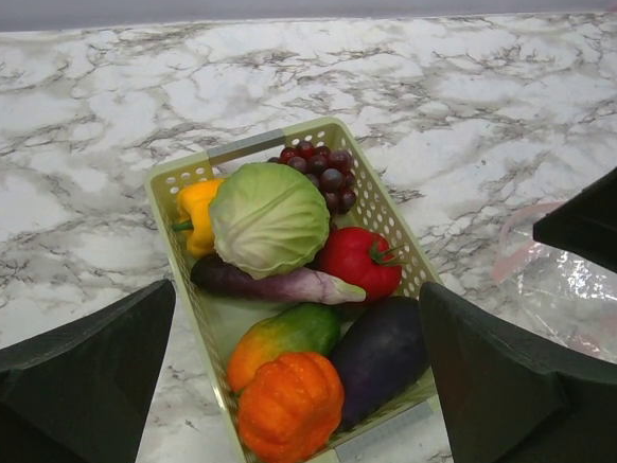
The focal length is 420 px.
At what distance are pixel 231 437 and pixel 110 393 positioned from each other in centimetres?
21.7

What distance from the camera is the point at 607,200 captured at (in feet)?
0.69

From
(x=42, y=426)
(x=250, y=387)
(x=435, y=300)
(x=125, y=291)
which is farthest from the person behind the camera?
(x=125, y=291)

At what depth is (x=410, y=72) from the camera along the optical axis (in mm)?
603

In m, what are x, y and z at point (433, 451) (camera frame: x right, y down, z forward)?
(0.114, 0.203, 0.373)

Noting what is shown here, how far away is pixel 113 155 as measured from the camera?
0.50 meters

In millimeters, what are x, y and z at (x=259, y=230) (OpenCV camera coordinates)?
(-37, -1, 318)

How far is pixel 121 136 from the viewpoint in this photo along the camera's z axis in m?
0.51

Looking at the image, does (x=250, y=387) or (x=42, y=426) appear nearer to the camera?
(x=42, y=426)

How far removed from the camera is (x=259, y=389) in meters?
0.29

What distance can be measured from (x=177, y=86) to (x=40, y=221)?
24.0 cm

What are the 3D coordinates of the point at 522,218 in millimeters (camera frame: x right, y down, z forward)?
(260, -15, 500)

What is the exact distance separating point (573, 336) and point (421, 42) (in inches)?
18.21

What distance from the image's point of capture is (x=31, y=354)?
0.272 ft

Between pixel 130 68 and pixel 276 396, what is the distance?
19.19 inches

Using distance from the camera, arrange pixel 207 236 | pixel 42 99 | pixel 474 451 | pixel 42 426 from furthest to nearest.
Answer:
pixel 42 99, pixel 207 236, pixel 474 451, pixel 42 426

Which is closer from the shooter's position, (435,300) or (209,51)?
(435,300)

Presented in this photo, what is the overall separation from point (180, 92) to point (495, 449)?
557 millimetres

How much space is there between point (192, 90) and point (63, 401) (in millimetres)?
529

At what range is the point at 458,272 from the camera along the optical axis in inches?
18.11

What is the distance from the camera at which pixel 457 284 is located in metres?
0.45

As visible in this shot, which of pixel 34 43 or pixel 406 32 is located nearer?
pixel 34 43

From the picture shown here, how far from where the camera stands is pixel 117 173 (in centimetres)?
48.5
